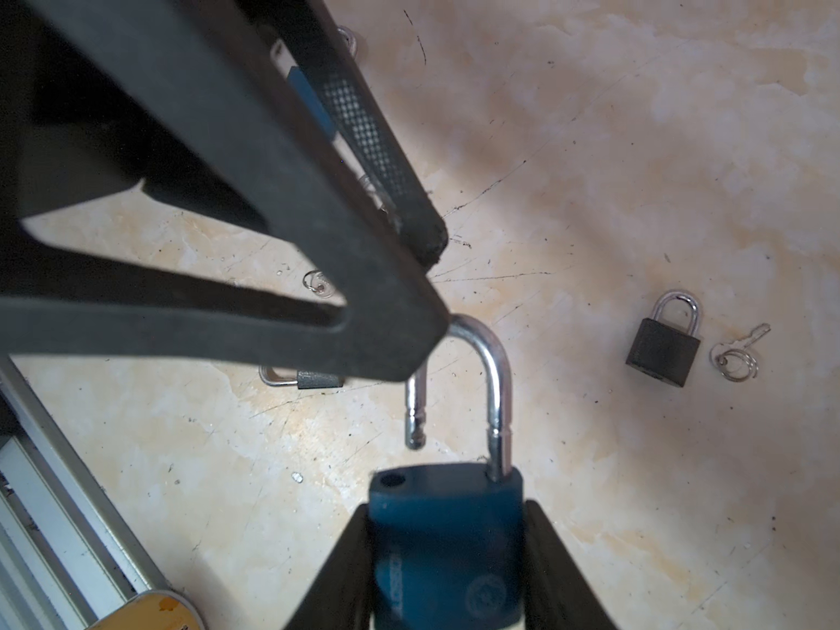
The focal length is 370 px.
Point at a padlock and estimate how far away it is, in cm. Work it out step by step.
Location: (443, 509)
Opposite edges: (373, 478), (521, 476)
Apparent size = sqrt((521 - 373)**2 + (478 - 476)**2) = 148 px
True size ~ 3.5 cm
Distance from the camera = focal length * true size / apparent size = 370 * 3.5 / 148 = 8.8 cm
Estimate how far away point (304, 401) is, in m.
0.245
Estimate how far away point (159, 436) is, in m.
0.254
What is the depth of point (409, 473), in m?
0.090
